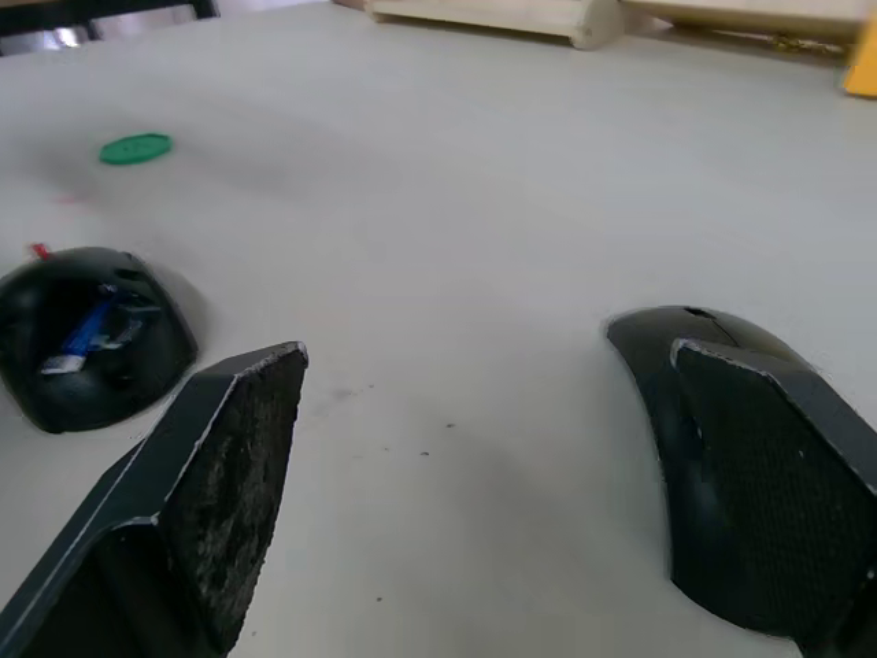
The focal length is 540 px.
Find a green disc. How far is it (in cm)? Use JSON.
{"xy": [136, 147], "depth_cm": 37.2}
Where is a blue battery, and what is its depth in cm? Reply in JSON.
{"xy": [85, 331], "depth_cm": 18.0}
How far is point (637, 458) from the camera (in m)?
0.155
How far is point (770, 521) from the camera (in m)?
0.071
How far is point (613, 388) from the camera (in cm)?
17.7
